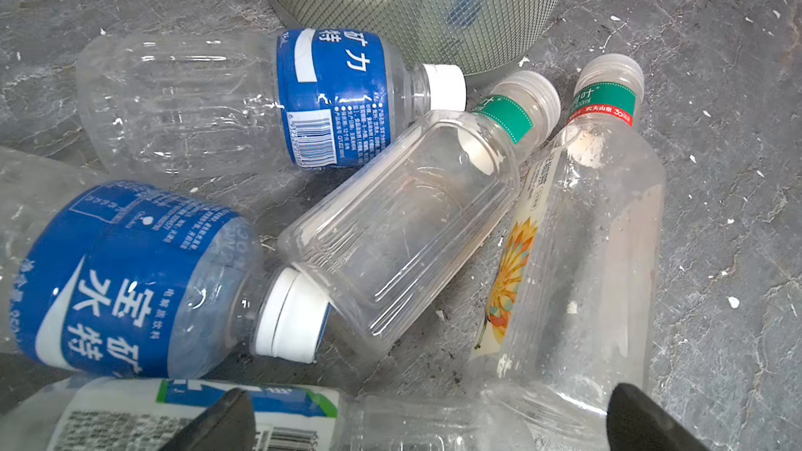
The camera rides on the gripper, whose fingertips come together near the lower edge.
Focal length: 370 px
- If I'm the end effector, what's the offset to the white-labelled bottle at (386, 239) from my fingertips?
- The move is 1.7 cm to the left, 0.9 cm up and 6.4 cm forward.
